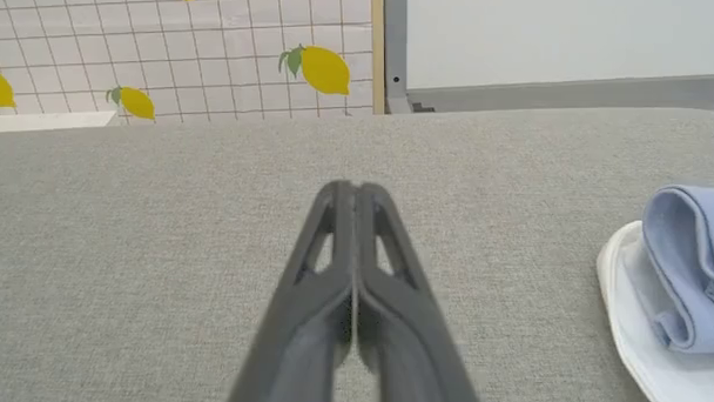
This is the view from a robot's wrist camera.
> If I'm looking through this camera, how far away is the spot at pixel (x=524, y=162)? Give it in cm.
Roughly 41.5 cm.
> How far does the camera sit from the spot at pixel (x=275, y=76)? Give it in cm.
Around 98.3 cm.
> The spot at pixel (x=7, y=163) is how far from the camera? Give it in cm.
Depth: 42.5 cm.
> Tell me how far it is between the spot at pixel (x=524, y=162) and the spot at pixel (x=7, y=163). Give it in cm.
Looks like 38.2 cm.
> Which has the lower depth value, the spot at pixel (x=119, y=322) or the spot at pixel (x=713, y=27)?
The spot at pixel (x=119, y=322) is closer to the camera.
> The spot at pixel (x=363, y=33) and the spot at pixel (x=278, y=364): which is further from the camera?
The spot at pixel (x=363, y=33) is more distant.
> what's the real distance the spot at pixel (x=363, y=33) to the spot at pixel (x=275, y=76)
Give it in cm.
About 16.9 cm apart.
